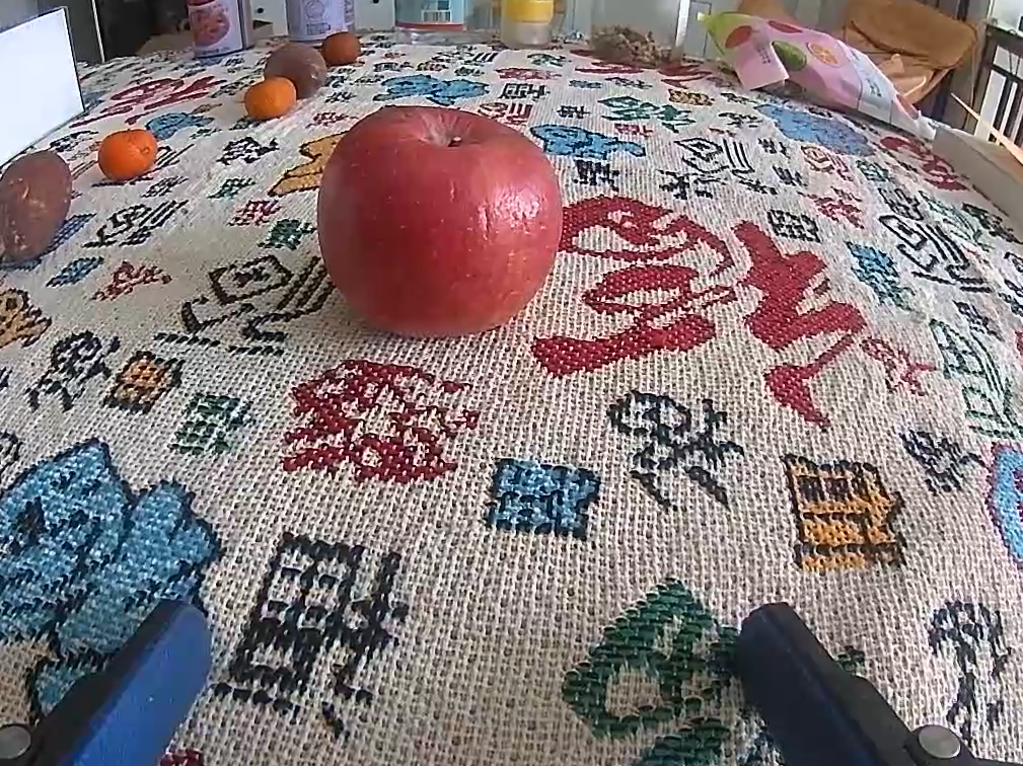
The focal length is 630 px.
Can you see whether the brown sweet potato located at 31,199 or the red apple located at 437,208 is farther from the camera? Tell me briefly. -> The brown sweet potato is the farther one.
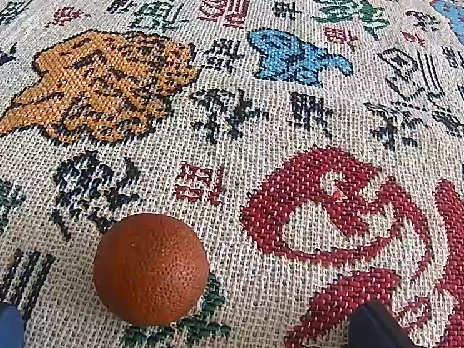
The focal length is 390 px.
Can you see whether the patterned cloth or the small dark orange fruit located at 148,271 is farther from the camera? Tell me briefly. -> The patterned cloth is the farther one.
